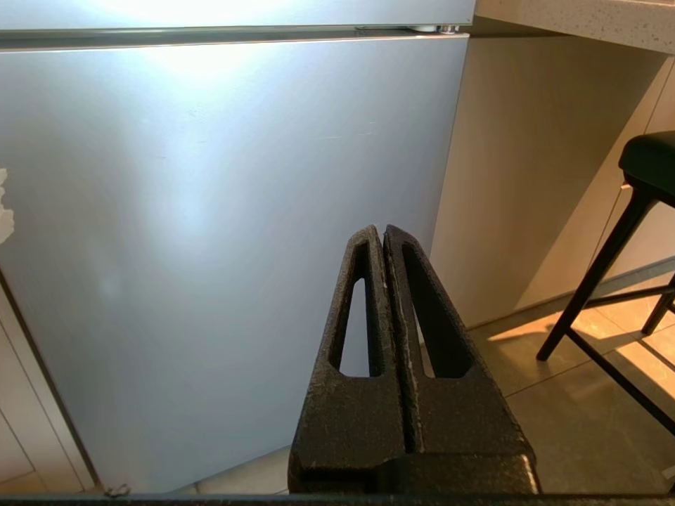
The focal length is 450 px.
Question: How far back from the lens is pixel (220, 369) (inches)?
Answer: Relative to the camera, pixel (220, 369) sits at a depth of 29.3 inches.

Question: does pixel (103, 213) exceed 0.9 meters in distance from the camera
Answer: no

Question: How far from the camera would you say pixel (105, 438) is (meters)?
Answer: Pixel (105, 438) is at a depth of 0.711 meters.

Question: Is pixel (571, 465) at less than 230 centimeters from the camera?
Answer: yes

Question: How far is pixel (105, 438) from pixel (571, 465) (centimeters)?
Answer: The segment joining pixel (105, 438) and pixel (571, 465) has a length of 93.0 centimeters.

